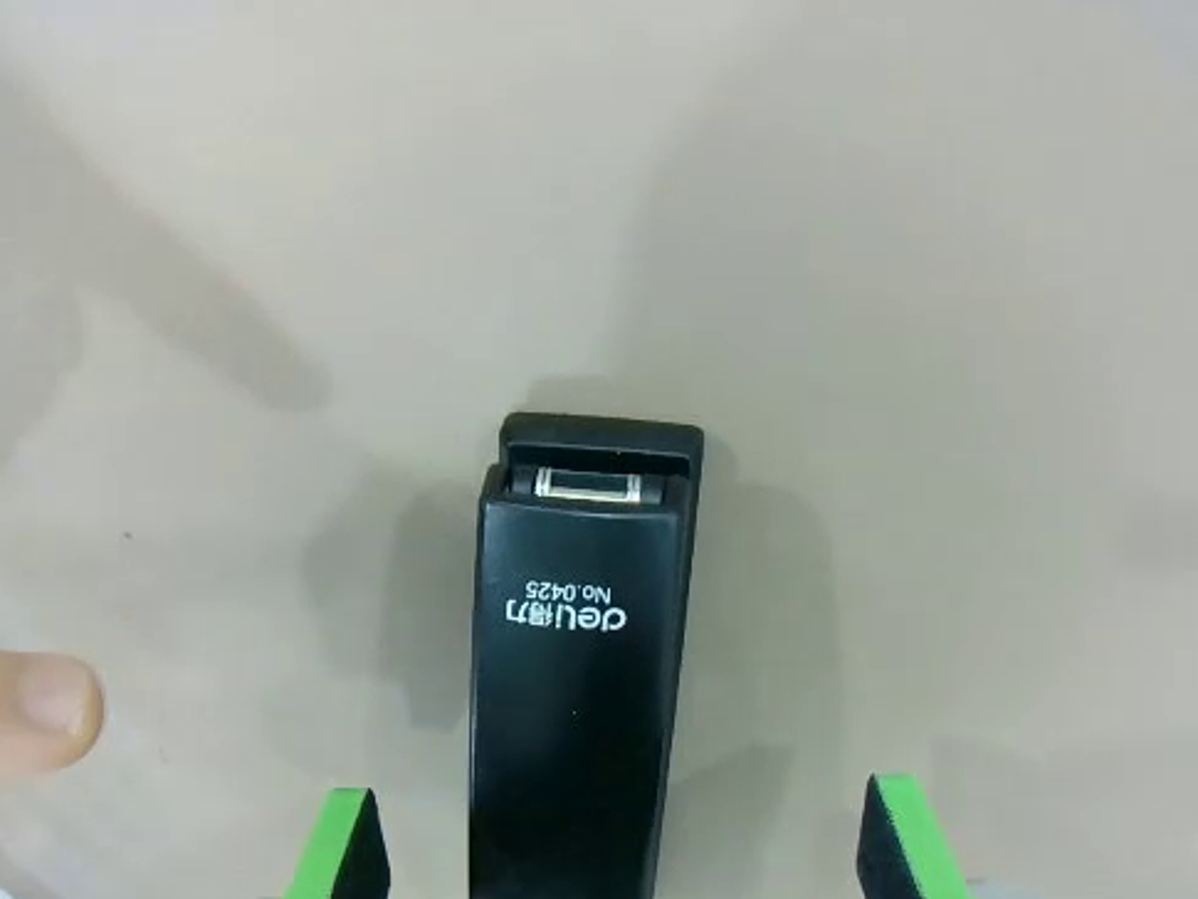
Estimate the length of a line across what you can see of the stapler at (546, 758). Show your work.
Real size ≈ 2.9 cm
Opposite edges: (470, 751), (669, 771)
Size in the image = √((669 - 470)² + (771 - 751)²) = 200 px
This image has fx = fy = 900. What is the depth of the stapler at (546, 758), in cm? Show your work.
Depth = focal length × real size / size in the image = 900 × 2.9 / 200 = 13.1 cm
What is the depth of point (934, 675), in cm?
16.2
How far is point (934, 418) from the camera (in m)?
0.14
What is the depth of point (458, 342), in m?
0.14
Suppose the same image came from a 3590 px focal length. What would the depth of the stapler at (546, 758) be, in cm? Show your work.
Depth = focal length × real size / size in the image = 3590 × 2.9 / 200 = 52.1 cm
